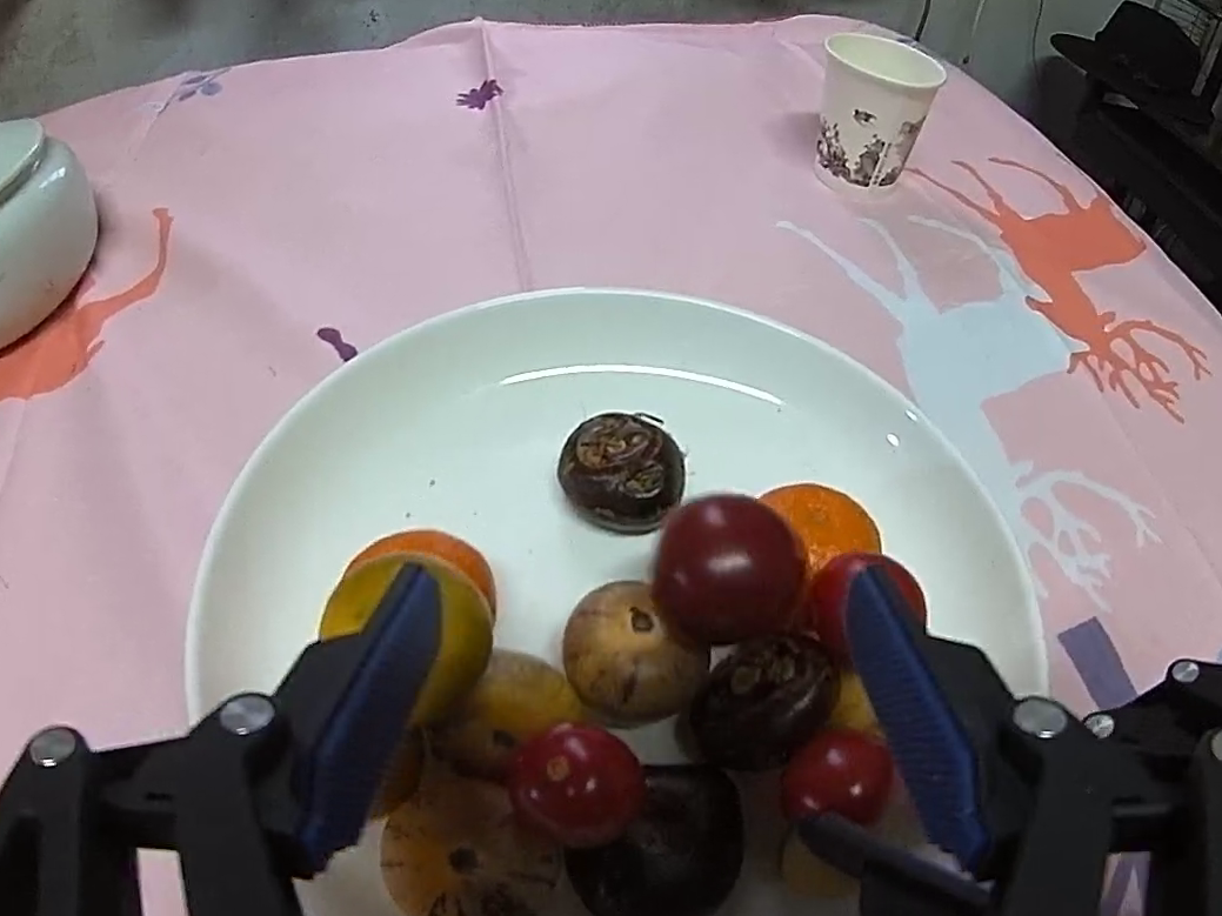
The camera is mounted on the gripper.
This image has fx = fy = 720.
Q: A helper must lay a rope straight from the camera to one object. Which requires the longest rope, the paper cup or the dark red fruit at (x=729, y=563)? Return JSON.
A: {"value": "the paper cup"}
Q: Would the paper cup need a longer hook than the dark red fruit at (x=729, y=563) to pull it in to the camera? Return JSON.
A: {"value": "yes"}
